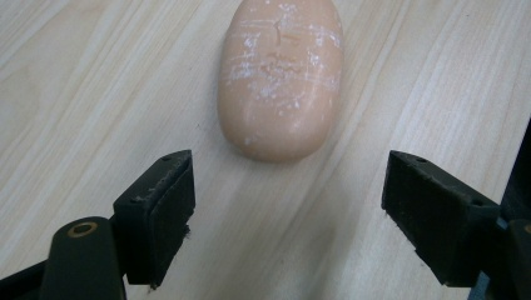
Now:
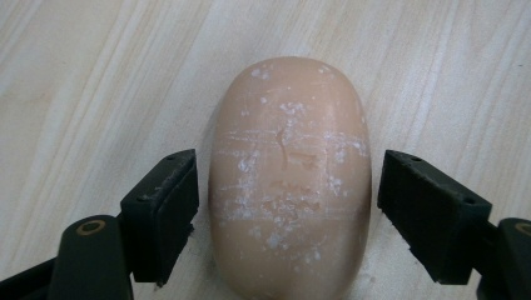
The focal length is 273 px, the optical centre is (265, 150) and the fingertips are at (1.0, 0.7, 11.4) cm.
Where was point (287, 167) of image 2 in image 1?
[280, 44]
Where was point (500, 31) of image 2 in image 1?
out of view
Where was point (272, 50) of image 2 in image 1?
out of view
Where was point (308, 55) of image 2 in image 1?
out of view
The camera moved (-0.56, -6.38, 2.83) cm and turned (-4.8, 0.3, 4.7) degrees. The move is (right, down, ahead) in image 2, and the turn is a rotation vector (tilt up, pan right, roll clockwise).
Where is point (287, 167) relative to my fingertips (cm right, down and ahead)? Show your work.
Same point in image 1: (280, 44)
Lens distortion: small
Without the rotation = (280, 44) rotated by (4.8, -0.3, -4.7) degrees = (269, 16)
Parallax in y = 16 − 167 = -151 px
Pixels from centre = 16 − 150 = -134 px
Depth = (focal length × move down − pixels from centre × move ahead) / parallax = (273 × (-6.38) − (-134) × 2.83) / (-151) = (-1741.74 − (-379.22)) / (-151) = -1362.52 / (-151) = 9.0 cm
Right of the camera = (x − centre x) × depth / focal length = (287 − 265) × 9.0 / 273 = 0.7 cm
Down from the camera = (y − centre y) × depth / focal length = (167 − 150) × 9.0 / 273 = 0.6 cm
From the fingertips = (right, down, depth) − fingertips = (0.7, 0.6, 9.0) − (1.0, 0.7, 11.4) = (-0.3, -0.1, -2.4) cm
Between the fingers? yes
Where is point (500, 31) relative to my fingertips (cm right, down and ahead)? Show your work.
Same point in image 1: out of view, so can't triangulate
Depth ≈ 12.2 cm
Right of the camera = (x − centre x) × depth / focal length = (500 − 265) × 12.2 / 273 = 10.5 cm
Down from the camera = (y − centre y) × depth / focal length = (31 − 150) × 12.2 / 273 = -5.3 cm
From the fingertips = (right, down, depth) − fingertips = (10.5, -5.3, 12.2) − (1.0, 0.7, 11.4) = (9.5, -6.0, 0.8) cm
Between the fingers? no
